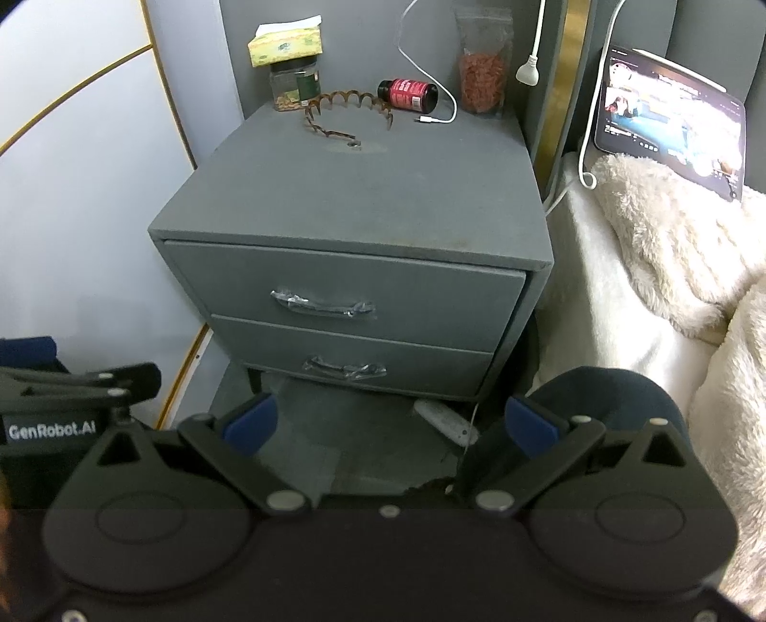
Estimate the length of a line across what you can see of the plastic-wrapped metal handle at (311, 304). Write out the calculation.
True size ≈ 12.3 cm
Endpoints: (275, 299), (373, 313)
Size in the image = sqrt((373 - 275)^2 + (313 - 299)^2) = 99 px
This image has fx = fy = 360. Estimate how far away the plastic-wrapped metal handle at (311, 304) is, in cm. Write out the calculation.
Distance from the camera = focal length * true size / size in the image = 360 * 12.3 / 99 = 44.7 cm
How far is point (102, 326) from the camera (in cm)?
43.0
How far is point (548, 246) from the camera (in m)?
0.328
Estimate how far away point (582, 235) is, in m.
0.375
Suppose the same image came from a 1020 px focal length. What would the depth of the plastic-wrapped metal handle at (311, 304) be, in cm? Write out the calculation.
Distance from the camera = focal length * true size / size in the image = 1020 * 12.3 / 99 = 126.7 cm
